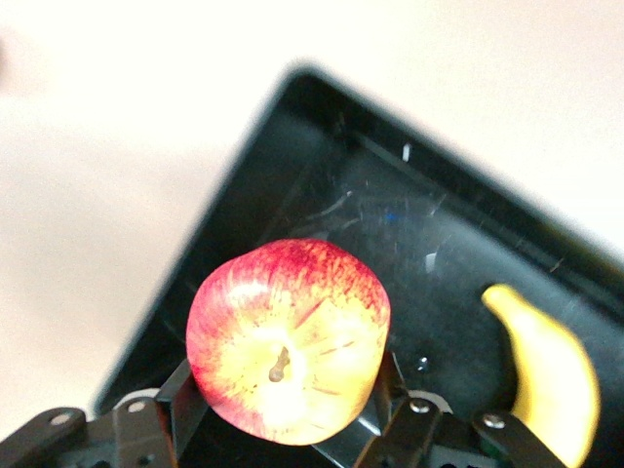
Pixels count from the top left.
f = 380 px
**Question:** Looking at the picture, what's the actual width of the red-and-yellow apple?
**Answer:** ~6.5 centimeters.

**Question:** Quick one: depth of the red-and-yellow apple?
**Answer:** ~11.3 centimeters.

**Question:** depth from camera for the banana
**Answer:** ~22.1 centimeters.

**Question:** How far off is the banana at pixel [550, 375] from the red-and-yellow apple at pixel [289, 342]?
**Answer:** ~18.8 centimeters.

